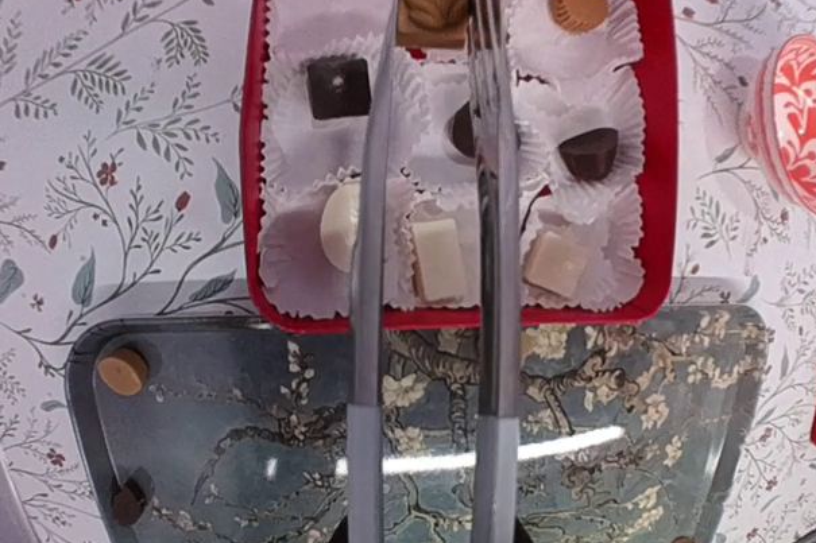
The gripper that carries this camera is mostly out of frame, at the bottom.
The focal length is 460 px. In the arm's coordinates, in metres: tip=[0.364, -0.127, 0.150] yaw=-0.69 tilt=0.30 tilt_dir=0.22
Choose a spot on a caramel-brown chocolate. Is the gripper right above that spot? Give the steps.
Caramel-brown chocolate: at (434, 10)
Spot straight below the gripper: (378, 346)
Offset right in the image ~ 0.007 m
Offset up in the image ~ 0.121 m
Image right, in the arm's axes = (cos(yaw), sin(yaw)) = (cos(-0.69), sin(-0.69)) = (0.771, -0.637)
Image up, in the arm's axes = (-sin(yaw), cos(yaw)) = (0.637, 0.771)
Move = offset right * image right + offset up * image up = 0.007 * (0.771, -0.637) + 0.121 * (0.637, 0.771) = (0.082, 0.089) m
New position = tip + move = (0.364, -0.127) + (0.082, 0.089) = (0.446, -0.038) m
Length of the move = sqrt(0.082**2 + 0.089**2) = 0.121 m
Lined up (within 0.02 m)? 0.121 >= 0.02, so no
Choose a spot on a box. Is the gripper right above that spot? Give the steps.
Box: at (251, 187)
Spot straight below the gripper: (378, 346)
Offset right in the image ~ -0.052 m
Offset up in the image ~ 0.079 m
Image right, in the arm's axes = (cos(yaw), sin(yaw)) = (cos(-0.69), sin(-0.69)) = (0.771, -0.637)
Image up, in the arm's axes = (-sin(yaw), cos(yaw)) = (0.637, 0.771)
Move = offset right * image right + offset up * image up = -0.052 * (0.771, -0.637) + 0.079 * (0.637, 0.771) = (0.010, 0.094) m
New position = tip + move = (0.364, -0.127) + (0.010, 0.094) = (0.374, -0.033) m
Length of the move = sqrt(0.010**2 + 0.094**2) = 0.095 m
Lined up (within 0.02 m)? 0.095 >= 0.02, so no
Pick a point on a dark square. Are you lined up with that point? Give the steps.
Dark square: at (336, 86)
Spot straight below the gripper: (378, 346)
Offset right in the image ~ -0.018 m
Offset up in the image ~ 0.125 m
Image right, in the arm's axes = (cos(yaw), sin(yaw)) = (cos(-0.69), sin(-0.69)) = (0.771, -0.637)
Image up, in the arm's axes = (-sin(yaw), cos(yaw)) = (0.637, 0.771)
Move = offset right * image right + offset up * image up = -0.018 * (0.771, -0.637) + 0.125 * (0.637, 0.771) = (0.066, 0.108) m
New position = tip + move = (0.364, -0.127) + (0.066, 0.108) = (0.430, -0.019) m
Length of the move = sqrt(0.066**2 + 0.108**2) = 0.127 m
Lined up (within 0.02 m)? 0.127 >= 0.02, so no
